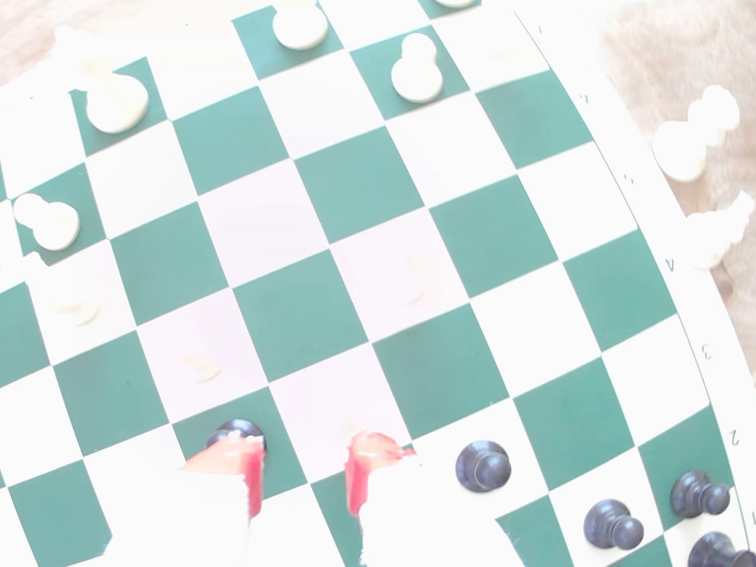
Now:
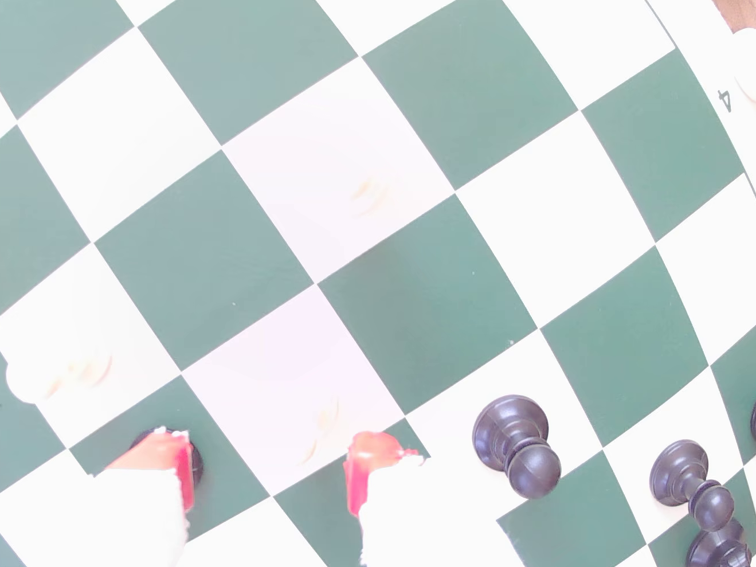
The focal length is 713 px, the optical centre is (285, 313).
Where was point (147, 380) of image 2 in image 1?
[243, 385]
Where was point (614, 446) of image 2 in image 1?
[557, 492]
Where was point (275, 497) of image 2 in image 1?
[311, 484]
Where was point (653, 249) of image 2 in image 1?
[599, 358]
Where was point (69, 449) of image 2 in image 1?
[171, 424]
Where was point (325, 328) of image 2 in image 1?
[371, 372]
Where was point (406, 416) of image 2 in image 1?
[412, 441]
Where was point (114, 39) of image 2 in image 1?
[274, 163]
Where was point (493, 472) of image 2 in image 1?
[470, 492]
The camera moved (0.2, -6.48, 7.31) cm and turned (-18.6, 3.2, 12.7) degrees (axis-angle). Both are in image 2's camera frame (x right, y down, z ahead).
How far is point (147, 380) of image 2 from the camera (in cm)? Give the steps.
In image 1: (243, 385)
Lens distortion: small
Without the rotation = (243, 385) rotated by (18.6, -3.2, -12.7) degrees = (193, 165)
Disparity in y = 165 - 380 = -215 px
Pixels from centre = 165 - 313 = -148 px
Depth = (focal length · move down - pixels from centre · move ahead) / disparity = (713 · (-6.48) - (-148) · 7.31) / (-215) = (-4620.24 - (-1081.88)) / (-215) = -3538.36 / (-215) = 16.5 cm
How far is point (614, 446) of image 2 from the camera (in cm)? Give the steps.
In image 1: (557, 492)
Lens distortion: too large to triangulate
Estimated depth ≈ 15.6 cm
